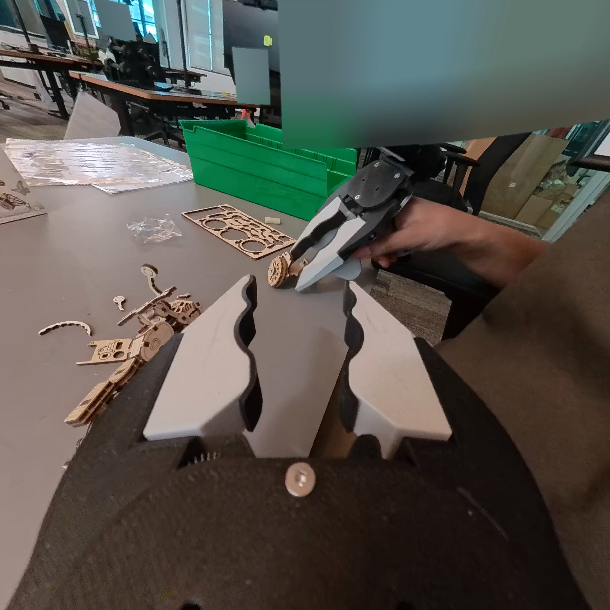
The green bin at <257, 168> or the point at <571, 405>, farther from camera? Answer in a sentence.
Looking at the green bin at <257, 168> and the point at <571, 405>, the one further back is the green bin at <257, 168>.

